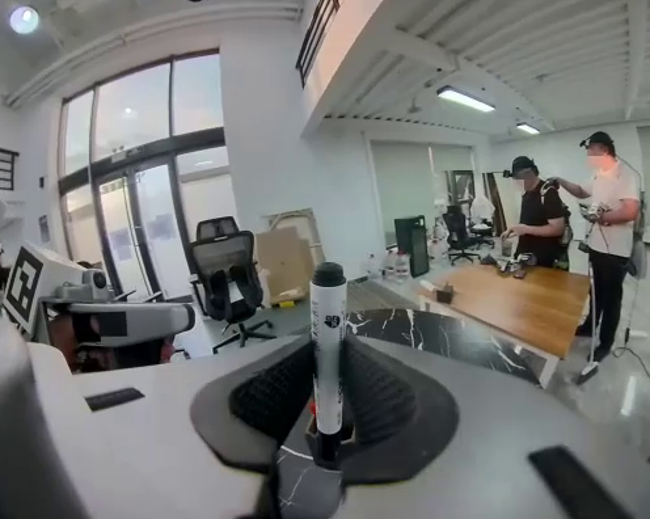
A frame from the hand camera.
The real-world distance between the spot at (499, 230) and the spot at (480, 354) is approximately 601 cm.
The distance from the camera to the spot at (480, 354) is 44 cm.
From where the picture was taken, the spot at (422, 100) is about 244 cm away.
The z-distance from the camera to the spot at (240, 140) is 274 cm.
